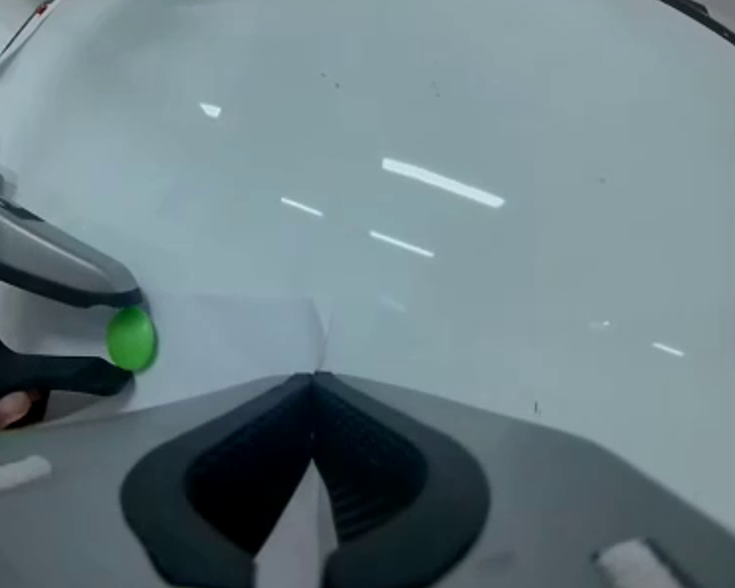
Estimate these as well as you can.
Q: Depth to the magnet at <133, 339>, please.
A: Around 4.8 in.
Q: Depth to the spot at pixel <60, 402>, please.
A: Around 3.7 in.
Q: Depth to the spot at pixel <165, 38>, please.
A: Around 5.4 in.
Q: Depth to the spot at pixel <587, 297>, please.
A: Around 4.2 in.
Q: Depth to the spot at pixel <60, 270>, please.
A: Around 3.1 in.
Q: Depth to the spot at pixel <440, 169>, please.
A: Around 4.5 in.
